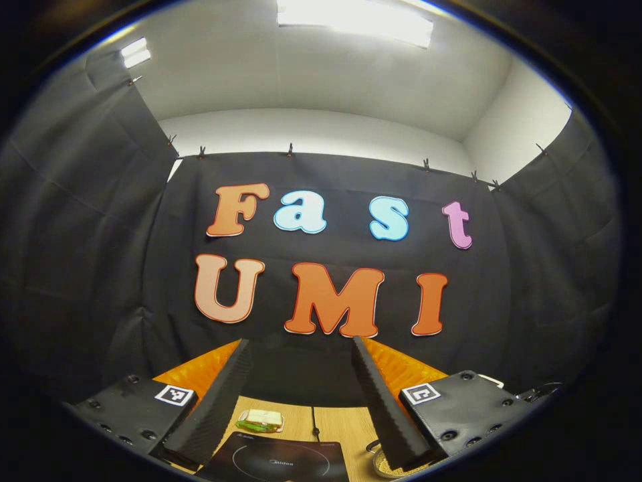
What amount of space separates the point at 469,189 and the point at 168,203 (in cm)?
160.4

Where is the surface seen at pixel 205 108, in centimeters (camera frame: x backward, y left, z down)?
(-192.9, 140.0, -195.1)

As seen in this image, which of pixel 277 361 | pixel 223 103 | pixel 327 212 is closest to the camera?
pixel 277 361

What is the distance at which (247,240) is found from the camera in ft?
2.730

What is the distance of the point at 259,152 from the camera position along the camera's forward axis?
101.9 centimetres

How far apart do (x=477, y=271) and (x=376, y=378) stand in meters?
0.991

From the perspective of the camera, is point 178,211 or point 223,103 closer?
point 178,211

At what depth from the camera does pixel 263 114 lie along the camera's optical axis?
2065 millimetres

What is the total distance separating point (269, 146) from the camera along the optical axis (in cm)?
196.0

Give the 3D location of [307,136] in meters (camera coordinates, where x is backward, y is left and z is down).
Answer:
(-2.034, 0.116, -1.268)

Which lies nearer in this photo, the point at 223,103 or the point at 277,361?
the point at 277,361

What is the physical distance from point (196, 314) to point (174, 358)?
0.291 m

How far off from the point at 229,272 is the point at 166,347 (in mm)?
520

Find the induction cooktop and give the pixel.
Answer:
(277, 462)

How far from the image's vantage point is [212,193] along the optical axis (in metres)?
0.903

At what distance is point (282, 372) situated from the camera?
0.677 metres

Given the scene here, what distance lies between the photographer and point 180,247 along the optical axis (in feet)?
2.657

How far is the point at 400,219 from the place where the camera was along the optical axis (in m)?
0.881
